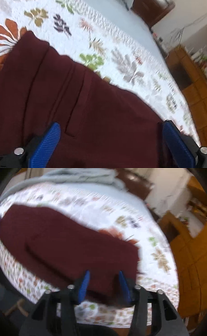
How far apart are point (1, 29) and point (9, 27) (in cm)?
2.0

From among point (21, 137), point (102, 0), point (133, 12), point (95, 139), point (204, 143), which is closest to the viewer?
point (21, 137)

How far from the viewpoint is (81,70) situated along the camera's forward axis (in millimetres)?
197

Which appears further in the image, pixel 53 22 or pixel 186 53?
pixel 186 53

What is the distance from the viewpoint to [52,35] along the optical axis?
0.28m

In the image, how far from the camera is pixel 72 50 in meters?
0.31

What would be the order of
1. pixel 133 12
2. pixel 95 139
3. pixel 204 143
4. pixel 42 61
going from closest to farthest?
pixel 42 61 < pixel 95 139 < pixel 204 143 < pixel 133 12

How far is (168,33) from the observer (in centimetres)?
206.3

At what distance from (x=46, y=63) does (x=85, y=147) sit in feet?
0.38

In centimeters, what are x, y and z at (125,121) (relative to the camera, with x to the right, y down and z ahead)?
(4.0, 7.1, 25.5)

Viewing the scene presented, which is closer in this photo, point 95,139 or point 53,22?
point 95,139

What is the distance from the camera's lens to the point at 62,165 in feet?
0.42

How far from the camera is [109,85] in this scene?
0.26 metres

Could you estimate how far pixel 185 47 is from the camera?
214.9cm

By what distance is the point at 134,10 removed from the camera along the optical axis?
1.70 m

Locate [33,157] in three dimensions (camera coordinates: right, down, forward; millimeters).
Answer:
(-40, 41, 64)

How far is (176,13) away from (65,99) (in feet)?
7.64

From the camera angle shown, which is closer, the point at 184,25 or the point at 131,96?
the point at 131,96

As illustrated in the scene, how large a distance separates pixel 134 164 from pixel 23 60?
0.763ft

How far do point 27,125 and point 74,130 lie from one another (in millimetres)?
64

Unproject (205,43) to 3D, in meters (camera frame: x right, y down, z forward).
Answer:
(2.044, -0.826, 2.153)

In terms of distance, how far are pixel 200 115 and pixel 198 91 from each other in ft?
1.18

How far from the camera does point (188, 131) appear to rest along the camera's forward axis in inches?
22.61
